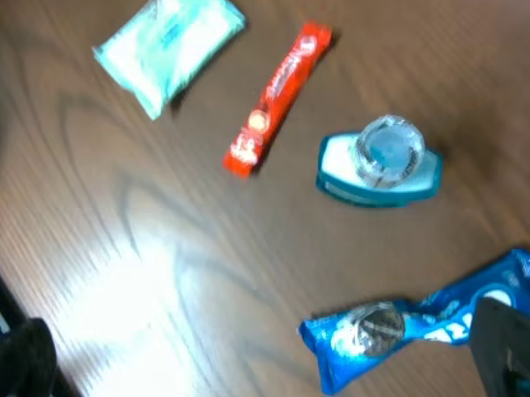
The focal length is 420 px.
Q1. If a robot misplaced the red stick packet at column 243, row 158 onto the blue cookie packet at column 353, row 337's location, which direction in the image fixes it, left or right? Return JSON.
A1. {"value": "left"}

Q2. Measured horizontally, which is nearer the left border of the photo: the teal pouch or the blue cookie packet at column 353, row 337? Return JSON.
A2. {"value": "the teal pouch"}

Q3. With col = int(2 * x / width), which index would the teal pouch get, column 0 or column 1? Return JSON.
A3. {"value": "column 0"}

